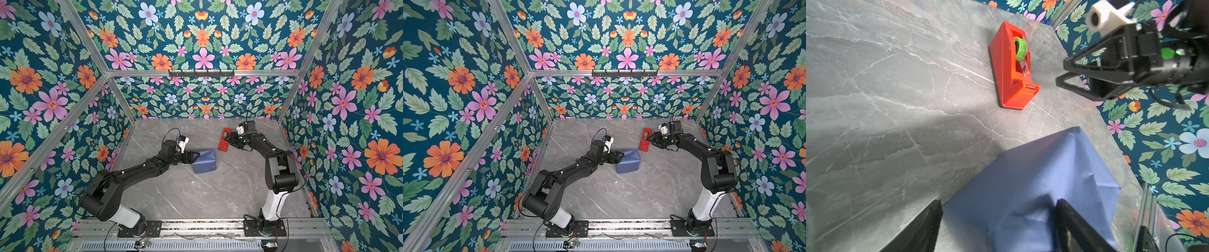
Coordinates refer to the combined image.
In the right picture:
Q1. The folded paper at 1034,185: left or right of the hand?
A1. right

